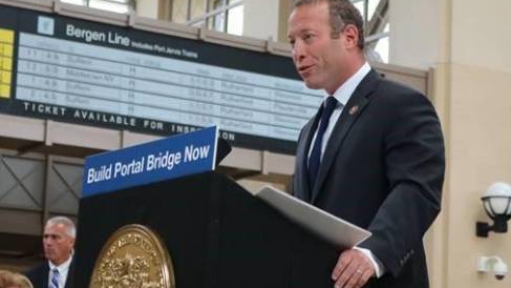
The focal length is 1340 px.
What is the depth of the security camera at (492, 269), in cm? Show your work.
Edges: (477, 268), (508, 268)
Actual size ≈ 35.8 cm
Apparent size = 508 − 477 = 31 px
Distance from the camera = focal length × actual size ÷ apparent size = 1340 × 35.8 ÷ 31 = 1547.5 cm
